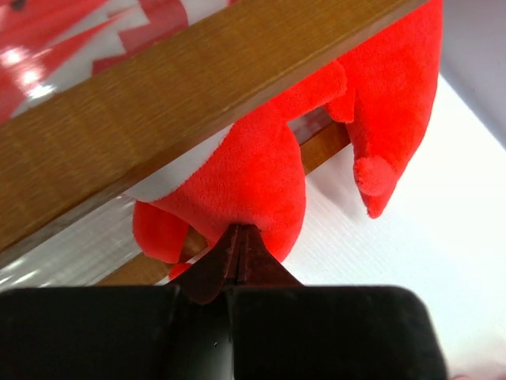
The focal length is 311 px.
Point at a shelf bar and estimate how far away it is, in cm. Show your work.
Pixel: (158, 111)
Edges: (167, 39), (216, 131)
Size in the image = √((216 − 167)² + (131 − 39)²) = 104 px
Actual size ≈ 2.1 cm
Depth = focal length × actual size ÷ size in the image = 311 × 2.1 ÷ 104 = 6.3 cm
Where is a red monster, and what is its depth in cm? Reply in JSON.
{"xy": [253, 174], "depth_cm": 12.7}
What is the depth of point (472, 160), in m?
0.279
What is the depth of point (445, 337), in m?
0.264
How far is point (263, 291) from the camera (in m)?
0.034
